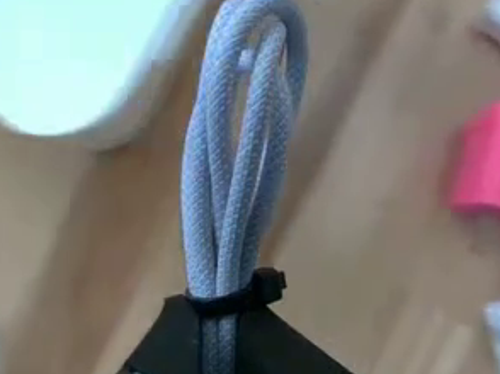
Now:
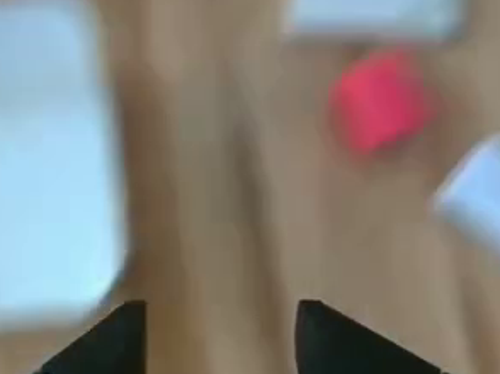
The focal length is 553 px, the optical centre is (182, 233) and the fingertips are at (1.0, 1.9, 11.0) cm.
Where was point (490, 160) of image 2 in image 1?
out of view
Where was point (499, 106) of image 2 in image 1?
out of view
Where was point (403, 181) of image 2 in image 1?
[474, 265]
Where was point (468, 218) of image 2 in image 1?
out of view
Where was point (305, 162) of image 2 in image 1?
[387, 168]
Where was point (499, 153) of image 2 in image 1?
out of view
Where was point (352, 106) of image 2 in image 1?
[483, 147]
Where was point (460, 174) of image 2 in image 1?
out of view
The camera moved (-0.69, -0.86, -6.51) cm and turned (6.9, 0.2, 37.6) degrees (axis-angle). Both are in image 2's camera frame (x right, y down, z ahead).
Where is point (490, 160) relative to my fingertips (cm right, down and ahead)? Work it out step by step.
In image 1: out of view, so can't triangulate
Estimated depth ≈ 26.4 cm
Right of the camera = (x − centre x) × depth / focal length = (490 − 182) × 26.4 / 553 = 14.7 cm
Down from the camera = (y − centre y) × depth / focal length = (160 − 233) × 26.4 / 553 = -3.5 cm
Offset = (right, down, depth) − fingertips = (14.7, -3.5, 26.4) − (1.0, 1.9, 11.0) = (13.7, -5.4, 15.4) cm
Between the fingers? no
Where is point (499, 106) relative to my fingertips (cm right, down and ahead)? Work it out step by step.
In image 1: out of view, so can't triangulate
Estimated depth ≈ 29.4 cm
Right of the camera ≈ 17.0 cm
Down from the camera ≈ -6.9 cm
Offset = (right, down, depth) − fingertips = (17.0, -6.9, 29.4) − (1.0, 1.9, 11.0) = (16.0, -8.8, 18.4) cm
Between the fingers? no
